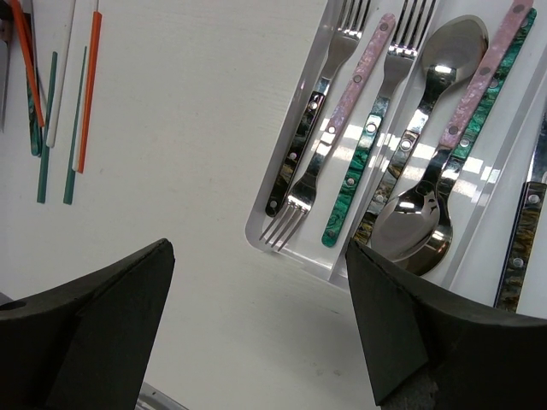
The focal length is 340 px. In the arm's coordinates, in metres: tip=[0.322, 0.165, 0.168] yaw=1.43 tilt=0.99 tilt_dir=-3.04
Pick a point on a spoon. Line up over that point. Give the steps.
Spoon: pixel (405, 224)
Going straight down, the gripper lands at: (326, 238)
Offset right in the image ≈ 0.063 m
Offset up in the image ≈ 0.012 m
Image right, in the arm's axes = (cos(yaw), sin(yaw)) = (cos(1.43), sin(1.43)) = (0.140, 0.990)
Image up, in the arm's axes = (-sin(yaw), cos(yaw)) = (-0.990, 0.140)
Move = offset right × image right + offset up × image up = 0.063 × (0.140, 0.990) + 0.012 × (-0.990, 0.140) = (-0.003, 0.064) m
Target = tip + move = (0.322, 0.165) + (-0.003, 0.064) = (0.319, 0.229) m
Distance to move = √((-0.003)² + 0.064²) = 0.064 m
Lined up already (within 0.02 m)? 0.064 ≥ 0.02, so no
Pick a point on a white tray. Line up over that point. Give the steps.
White tray: pixel (321, 260)
Going straight down, the gripper lands at: (326, 238)
Offset right in the image ≈ -0.005 m
Offset up in the image ≈ -0.020 m
Image right, in the arm's axes = (cos(yaw), sin(yaw)) = (cos(1.43), sin(1.43)) = (0.140, 0.990)
Image up, in the arm's axes = (-sin(yaw), cos(yaw)) = (-0.990, 0.140)
Move = offset right × image right + offset up × image up = -0.005 × (0.140, 0.990) + (-0.020) × (-0.990, 0.140) = (0.019, -0.008) m
Target = tip + move = (0.322, 0.165) + (0.019, -0.008) = (0.341, 0.157) m
Distance to move = √(0.019² + (-0.008)²) = 0.021 m
Lined up already (within 0.02 m)? 0.021 ≥ 0.02, so no
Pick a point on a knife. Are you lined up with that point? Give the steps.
Knife: pixel (532, 196)
Going straight down, the gripper lands at: (326, 238)
Offset right in the image ≈ 0.149 m
Offset up in the image ≈ 0.031 m
Image right, in the arm's axes = (cos(yaw), sin(yaw)) = (cos(1.43), sin(1.43)) = (0.140, 0.990)
Image up, in the arm's axes = (-sin(yaw), cos(yaw)) = (-0.990, 0.140)
Move = offset right × image right + offset up × image up = 0.149 × (0.140, 0.990) + 0.031 × (-0.990, 0.140) = (-0.010, 0.152) m
Target = tip + move = (0.322, 0.165) + (-0.010, 0.152) = (0.312, 0.317) m
Distance to move = √((-0.010)² + 0.152²) = 0.152 m
Lined up (within 0.02 m)? 0.152 ≥ 0.02, so no
